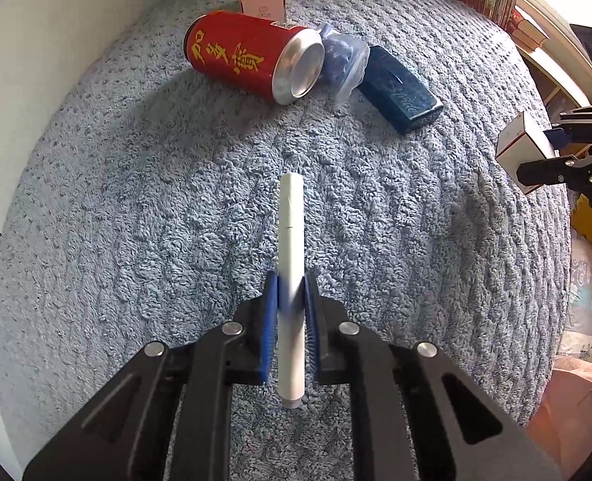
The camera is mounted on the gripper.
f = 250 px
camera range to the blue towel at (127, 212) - 6.3 in
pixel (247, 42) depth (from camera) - 5.1 in
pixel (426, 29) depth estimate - 8.0 in
